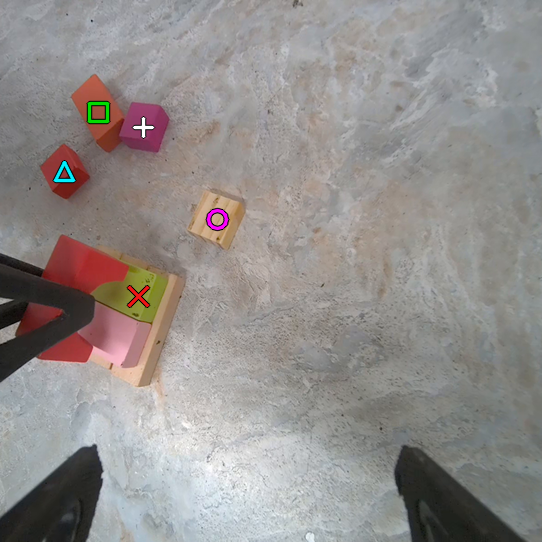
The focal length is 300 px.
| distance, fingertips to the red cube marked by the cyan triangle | 10.5 in |
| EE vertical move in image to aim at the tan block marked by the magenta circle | up |
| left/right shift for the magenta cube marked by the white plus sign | left 3.1 in |
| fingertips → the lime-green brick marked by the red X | 5.3 in |
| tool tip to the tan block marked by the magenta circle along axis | 5.8 in |
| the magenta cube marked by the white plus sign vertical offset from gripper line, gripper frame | up 3.5 in |
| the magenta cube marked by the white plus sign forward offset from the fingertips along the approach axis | 8.3 in |
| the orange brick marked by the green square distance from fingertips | 11.1 in |
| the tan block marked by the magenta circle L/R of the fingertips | left |
